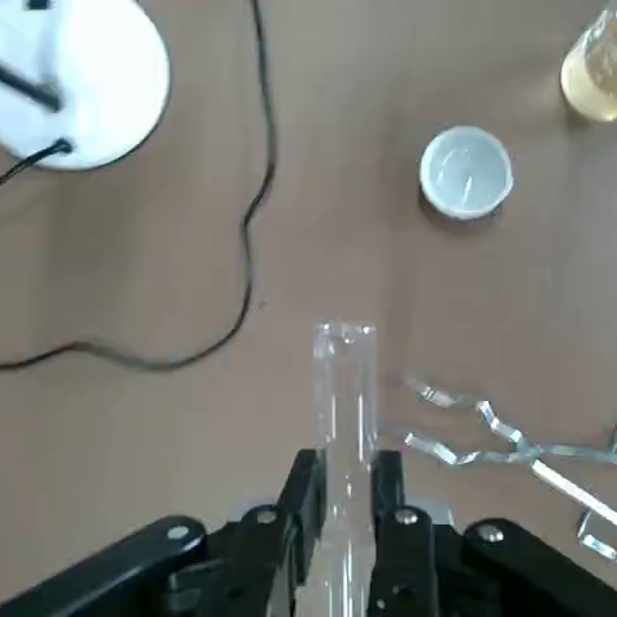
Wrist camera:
To fit around the dish @ [467, 171], the fingers should spread 6.9 centimeters.
The dish @ [467, 171] appears at a camera distance of 37.0 centimeters.
